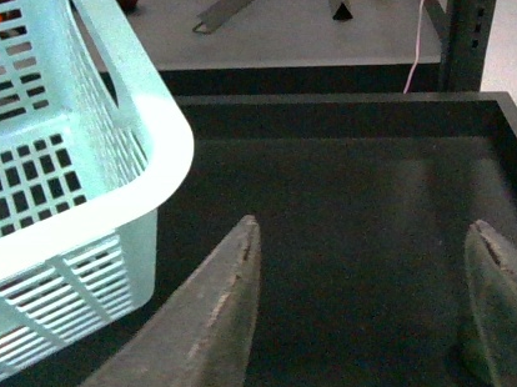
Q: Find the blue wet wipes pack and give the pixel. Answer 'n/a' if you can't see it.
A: n/a
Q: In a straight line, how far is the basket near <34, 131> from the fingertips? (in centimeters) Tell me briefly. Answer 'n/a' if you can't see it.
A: The gap between the jaw tips and the basket near <34, 131> is about 41.0 cm.
